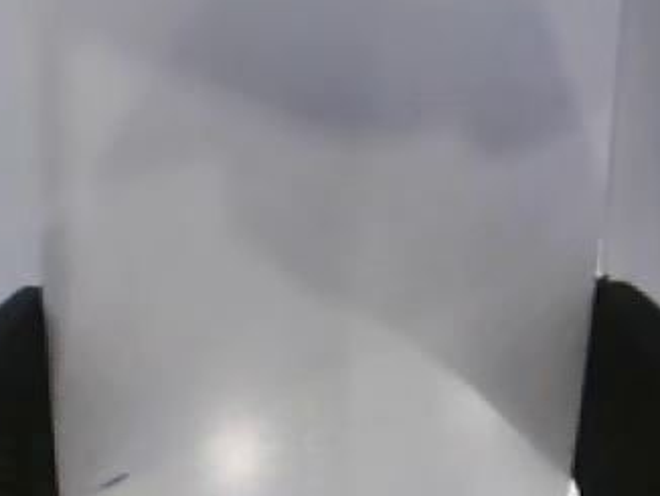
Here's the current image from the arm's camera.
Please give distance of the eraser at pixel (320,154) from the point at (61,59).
A string stretched from the eraser at pixel (320,154) to the point at (61,59) would measure 3cm.
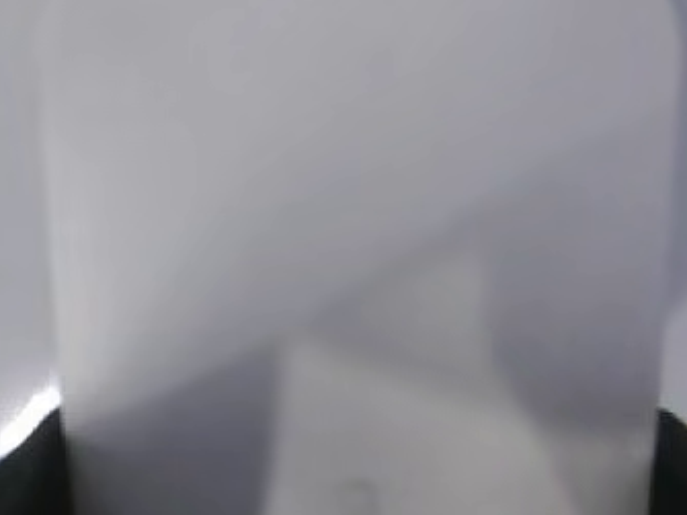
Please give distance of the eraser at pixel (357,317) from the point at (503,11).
A string stretched from the eraser at pixel (357,317) to the point at (503,11) would measure 3cm.
